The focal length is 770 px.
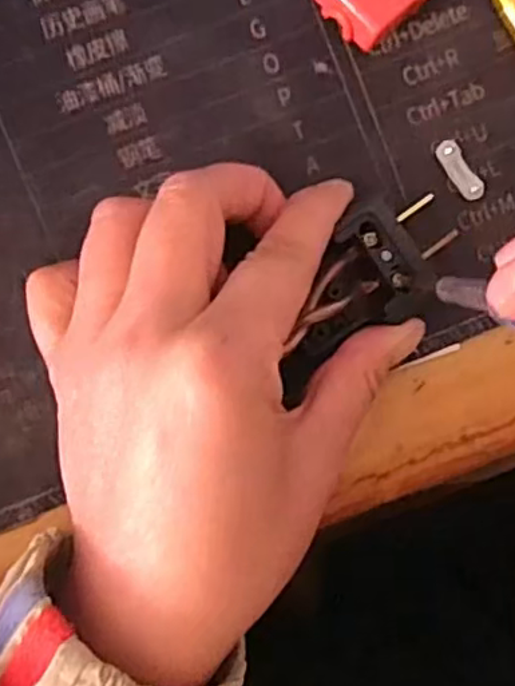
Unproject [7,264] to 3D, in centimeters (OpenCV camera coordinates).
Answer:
(-7.9, -2.5, 24.4)

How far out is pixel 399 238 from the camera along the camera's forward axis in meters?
0.23

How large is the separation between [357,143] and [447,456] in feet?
0.36

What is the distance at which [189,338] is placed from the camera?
0.18 metres

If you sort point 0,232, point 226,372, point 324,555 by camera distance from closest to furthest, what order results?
point 226,372 → point 0,232 → point 324,555

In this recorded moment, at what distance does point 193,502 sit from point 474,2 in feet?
0.60

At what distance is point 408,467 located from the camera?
0.851ft

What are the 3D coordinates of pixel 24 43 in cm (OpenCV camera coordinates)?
(-7.3, -9.4, 24.7)

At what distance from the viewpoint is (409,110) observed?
0.25 meters

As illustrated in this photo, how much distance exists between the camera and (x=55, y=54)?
247mm

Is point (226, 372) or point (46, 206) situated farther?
point (46, 206)

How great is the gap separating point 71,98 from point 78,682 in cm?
17.3

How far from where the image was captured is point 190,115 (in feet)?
0.82

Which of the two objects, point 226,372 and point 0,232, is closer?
point 226,372

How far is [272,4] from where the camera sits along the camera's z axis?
0.25 meters

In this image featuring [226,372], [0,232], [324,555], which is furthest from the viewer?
[324,555]

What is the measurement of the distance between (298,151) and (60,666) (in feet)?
0.55

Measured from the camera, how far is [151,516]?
193 millimetres

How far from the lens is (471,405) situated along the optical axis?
0.26 meters

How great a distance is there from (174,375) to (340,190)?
0.09 metres

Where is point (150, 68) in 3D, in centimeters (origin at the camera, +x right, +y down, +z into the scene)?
(-3.4, -8.7, 24.9)

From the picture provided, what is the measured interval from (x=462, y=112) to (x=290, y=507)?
5.56 inches

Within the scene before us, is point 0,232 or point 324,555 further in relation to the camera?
point 324,555
